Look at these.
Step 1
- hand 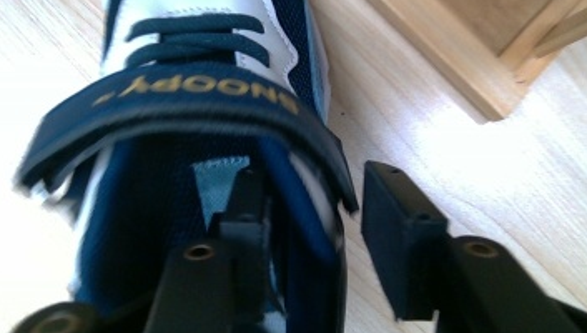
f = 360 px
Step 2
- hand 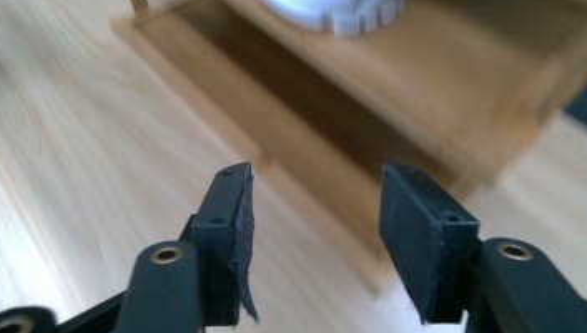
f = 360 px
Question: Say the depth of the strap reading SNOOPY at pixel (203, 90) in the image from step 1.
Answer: Around 91 millimetres.

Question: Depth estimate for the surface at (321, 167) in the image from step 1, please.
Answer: Around 108 millimetres.

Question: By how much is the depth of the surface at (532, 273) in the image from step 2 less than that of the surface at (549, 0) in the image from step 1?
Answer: 123 millimetres.

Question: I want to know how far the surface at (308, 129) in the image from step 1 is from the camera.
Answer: Around 102 millimetres.

